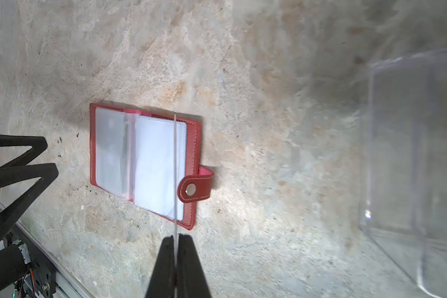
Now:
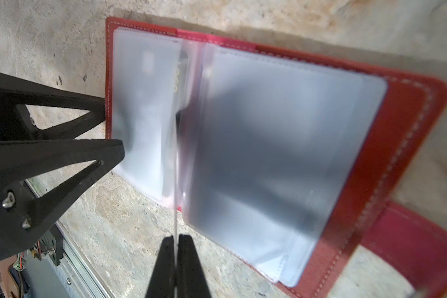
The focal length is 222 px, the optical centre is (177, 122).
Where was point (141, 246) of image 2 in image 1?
[117, 240]
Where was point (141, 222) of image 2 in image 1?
[116, 221]
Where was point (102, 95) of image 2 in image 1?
[89, 143]
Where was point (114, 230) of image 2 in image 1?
[98, 238]
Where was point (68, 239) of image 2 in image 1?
[62, 269]
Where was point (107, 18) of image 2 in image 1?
[90, 103]
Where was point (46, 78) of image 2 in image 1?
[49, 140]
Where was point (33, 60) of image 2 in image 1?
[40, 130]
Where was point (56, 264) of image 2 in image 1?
out of view
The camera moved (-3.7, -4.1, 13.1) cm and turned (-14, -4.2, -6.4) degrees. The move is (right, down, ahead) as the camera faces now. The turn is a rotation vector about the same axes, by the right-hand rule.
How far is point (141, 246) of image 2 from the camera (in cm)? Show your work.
In image 1: (117, 240)
Lens distortion: small, but non-square pixels can throw off triangulation
Depth by eye: about 19.8 cm
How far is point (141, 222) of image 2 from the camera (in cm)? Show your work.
In image 1: (116, 221)
Lens distortion: small, but non-square pixels can throw off triangulation
Depth by eye: about 18.9 cm
